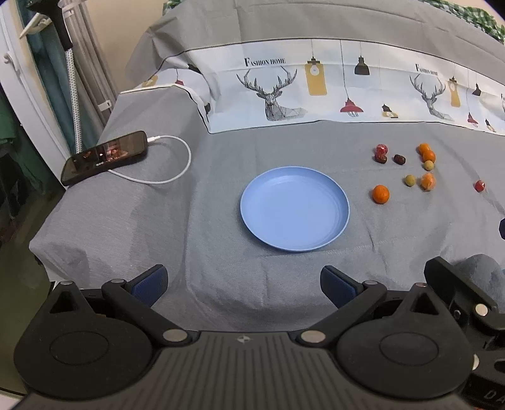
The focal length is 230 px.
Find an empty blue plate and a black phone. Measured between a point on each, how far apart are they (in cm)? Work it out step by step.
Empty blue plate: at (295, 213), depth ≈ 43.0 cm
Black phone: at (106, 157), depth ≈ 33.1 cm
Gap in the image plane ≈ 33.6 cm
Depth gap = 43.0 - 33.1 = 9.9 cm
Distance = sqrt(gap in the image plane^2 + depth gap^2) = sqrt(33.6^2 + 9.9^2) = 35.0 cm
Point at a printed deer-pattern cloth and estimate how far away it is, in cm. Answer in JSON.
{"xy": [331, 91], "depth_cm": 65.3}
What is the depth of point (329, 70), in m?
0.62
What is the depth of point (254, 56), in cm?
62.0
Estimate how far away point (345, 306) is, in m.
0.08
